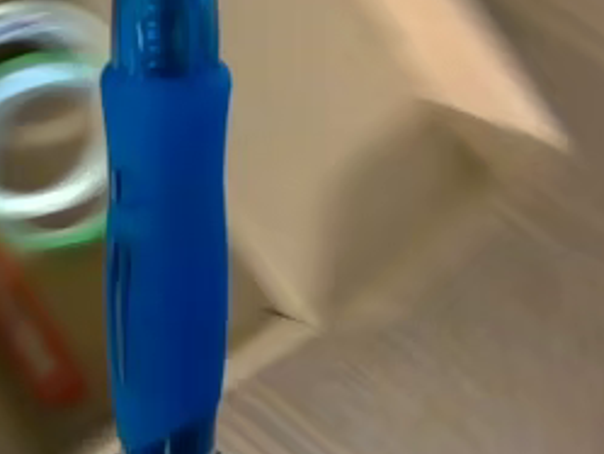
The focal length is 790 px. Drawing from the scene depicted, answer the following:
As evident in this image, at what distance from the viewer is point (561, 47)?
439 millimetres

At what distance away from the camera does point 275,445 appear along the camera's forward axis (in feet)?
1.324

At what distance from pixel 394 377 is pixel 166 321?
1.131 feet

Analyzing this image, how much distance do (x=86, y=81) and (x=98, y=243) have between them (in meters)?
0.083

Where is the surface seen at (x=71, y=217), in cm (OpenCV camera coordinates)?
(-10.8, -0.4, 35.8)

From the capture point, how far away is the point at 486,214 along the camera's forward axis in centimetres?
42.7

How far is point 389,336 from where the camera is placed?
416 millimetres

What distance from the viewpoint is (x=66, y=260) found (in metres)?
0.390

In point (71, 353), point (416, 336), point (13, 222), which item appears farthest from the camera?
point (416, 336)

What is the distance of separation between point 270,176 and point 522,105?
0.459 feet

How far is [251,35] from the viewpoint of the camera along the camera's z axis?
1.145 feet

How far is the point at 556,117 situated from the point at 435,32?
9.0 cm

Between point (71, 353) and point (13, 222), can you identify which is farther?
point (71, 353)

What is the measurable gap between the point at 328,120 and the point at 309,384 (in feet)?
0.442

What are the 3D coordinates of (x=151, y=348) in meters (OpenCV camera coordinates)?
(-0.016, 0.013, 0.082)

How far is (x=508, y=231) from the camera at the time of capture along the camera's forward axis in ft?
1.405

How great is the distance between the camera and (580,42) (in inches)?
17.35

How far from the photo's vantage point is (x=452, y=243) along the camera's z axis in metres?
0.424

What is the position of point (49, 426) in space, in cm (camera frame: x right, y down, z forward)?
(-12.7, 10.0, 38.2)

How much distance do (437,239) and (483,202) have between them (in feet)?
0.101

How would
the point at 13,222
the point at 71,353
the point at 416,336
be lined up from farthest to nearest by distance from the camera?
the point at 416,336
the point at 71,353
the point at 13,222

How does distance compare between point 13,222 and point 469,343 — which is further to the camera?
point 469,343

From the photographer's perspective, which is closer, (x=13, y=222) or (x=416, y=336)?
(x=13, y=222)
